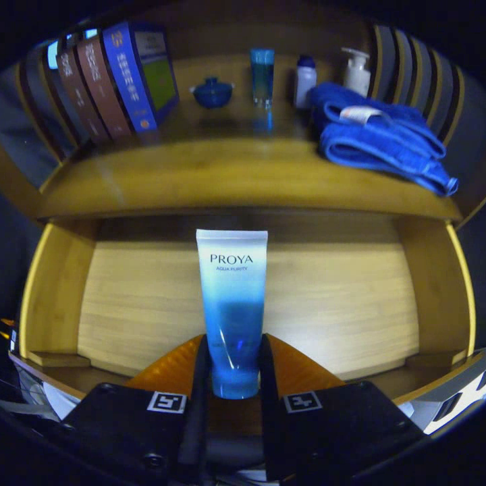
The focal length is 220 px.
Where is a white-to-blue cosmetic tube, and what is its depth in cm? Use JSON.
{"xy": [232, 297], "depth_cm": 12.8}
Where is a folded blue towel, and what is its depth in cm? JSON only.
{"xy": [380, 138], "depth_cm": 16.0}
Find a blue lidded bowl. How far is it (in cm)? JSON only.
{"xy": [212, 92], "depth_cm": 25.7}
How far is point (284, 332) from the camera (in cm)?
24.7
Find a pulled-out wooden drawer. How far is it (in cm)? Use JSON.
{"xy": [137, 304], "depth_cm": 27.3}
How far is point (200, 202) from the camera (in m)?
0.191
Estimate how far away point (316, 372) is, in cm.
8.5
